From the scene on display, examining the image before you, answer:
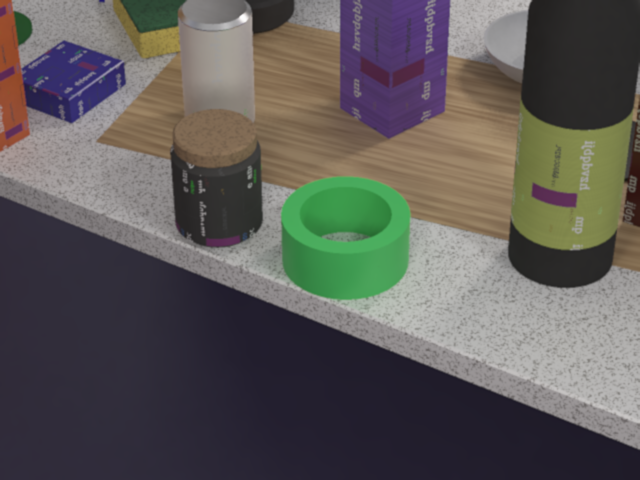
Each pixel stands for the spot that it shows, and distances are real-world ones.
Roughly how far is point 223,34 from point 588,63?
37.2 centimetres

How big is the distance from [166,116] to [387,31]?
0.779ft

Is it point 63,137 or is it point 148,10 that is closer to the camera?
point 63,137

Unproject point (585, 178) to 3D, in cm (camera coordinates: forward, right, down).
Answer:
(125.6, 20.7, -4.8)

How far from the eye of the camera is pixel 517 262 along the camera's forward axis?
1336 mm

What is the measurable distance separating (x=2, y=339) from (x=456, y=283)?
1.265m

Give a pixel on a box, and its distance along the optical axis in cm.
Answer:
(71, 80), 153.1 cm

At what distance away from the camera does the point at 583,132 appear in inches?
48.42

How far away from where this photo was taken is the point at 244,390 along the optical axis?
7.710 feet

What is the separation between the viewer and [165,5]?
1.626m

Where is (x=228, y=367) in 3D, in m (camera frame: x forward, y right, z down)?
(2.390, -0.135, 0.189)

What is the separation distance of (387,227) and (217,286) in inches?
49.23

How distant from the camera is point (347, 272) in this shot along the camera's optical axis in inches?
51.05

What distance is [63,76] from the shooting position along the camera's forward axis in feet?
5.042

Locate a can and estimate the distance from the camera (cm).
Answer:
(217, 56), 144.0 cm

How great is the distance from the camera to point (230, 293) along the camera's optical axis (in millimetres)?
2527

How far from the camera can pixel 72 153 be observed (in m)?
1.483

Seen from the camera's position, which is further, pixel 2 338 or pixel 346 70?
pixel 2 338

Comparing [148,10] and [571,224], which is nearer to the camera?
[571,224]
